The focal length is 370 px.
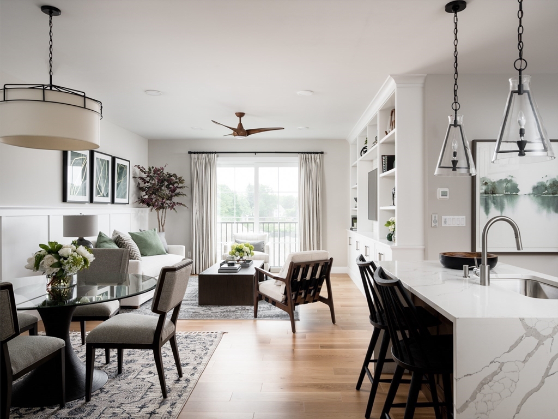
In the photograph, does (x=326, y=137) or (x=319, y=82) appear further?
(x=326, y=137)

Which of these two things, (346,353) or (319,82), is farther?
(319,82)

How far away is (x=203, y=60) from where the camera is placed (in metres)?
3.45

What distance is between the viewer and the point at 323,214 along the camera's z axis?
733 centimetres

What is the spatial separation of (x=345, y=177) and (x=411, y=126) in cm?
344

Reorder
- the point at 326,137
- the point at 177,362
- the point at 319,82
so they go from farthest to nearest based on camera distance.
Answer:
the point at 326,137
the point at 319,82
the point at 177,362

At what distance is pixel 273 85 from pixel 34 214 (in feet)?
9.85

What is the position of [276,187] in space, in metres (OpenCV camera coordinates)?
(-0.06, -0.44, 7.50)

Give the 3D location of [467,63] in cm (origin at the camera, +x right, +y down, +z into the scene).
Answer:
(182, -142, 358)

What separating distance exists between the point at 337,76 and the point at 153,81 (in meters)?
1.98

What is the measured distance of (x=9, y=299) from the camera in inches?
74.1

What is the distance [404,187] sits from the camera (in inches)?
153

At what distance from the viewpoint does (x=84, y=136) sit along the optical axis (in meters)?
2.09

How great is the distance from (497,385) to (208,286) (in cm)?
381

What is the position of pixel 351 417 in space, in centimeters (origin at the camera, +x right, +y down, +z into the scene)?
(43, 124, 221)

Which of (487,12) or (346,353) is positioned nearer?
(487,12)

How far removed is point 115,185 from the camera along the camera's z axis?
5930 mm

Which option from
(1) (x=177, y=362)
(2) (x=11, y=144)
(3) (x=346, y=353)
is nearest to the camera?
(2) (x=11, y=144)

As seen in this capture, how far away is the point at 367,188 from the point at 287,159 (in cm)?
197

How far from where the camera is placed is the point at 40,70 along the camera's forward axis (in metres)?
3.68

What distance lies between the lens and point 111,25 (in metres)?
2.78

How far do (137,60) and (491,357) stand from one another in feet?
11.6

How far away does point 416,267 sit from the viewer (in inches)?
98.7
